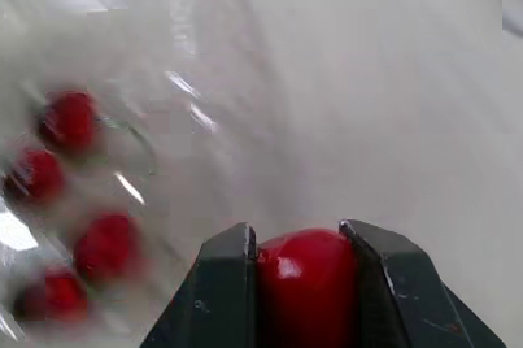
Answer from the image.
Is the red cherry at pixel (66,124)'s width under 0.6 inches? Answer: No
